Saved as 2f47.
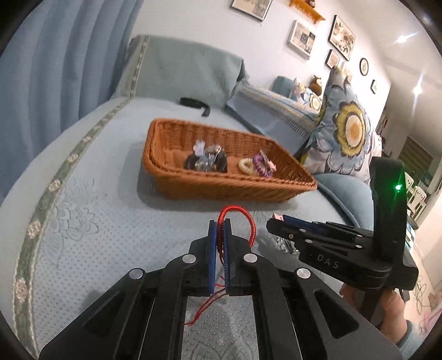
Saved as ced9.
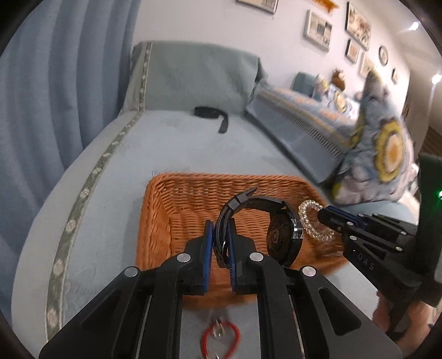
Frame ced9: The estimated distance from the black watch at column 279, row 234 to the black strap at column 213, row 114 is 0.847 m.
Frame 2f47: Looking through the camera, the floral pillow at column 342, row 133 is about 0.409 m away.
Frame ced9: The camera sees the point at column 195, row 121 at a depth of 0.744 m.
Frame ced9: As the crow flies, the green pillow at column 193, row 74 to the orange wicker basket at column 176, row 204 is 0.870 m.
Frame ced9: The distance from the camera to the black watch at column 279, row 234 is 0.129 m.
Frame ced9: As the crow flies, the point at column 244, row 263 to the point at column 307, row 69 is 1.573 m.
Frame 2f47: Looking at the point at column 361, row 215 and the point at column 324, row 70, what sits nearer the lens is the point at column 361, row 215.
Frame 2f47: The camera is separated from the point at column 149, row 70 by 0.818 m.
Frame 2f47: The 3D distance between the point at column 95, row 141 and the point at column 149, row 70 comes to 0.817 m.
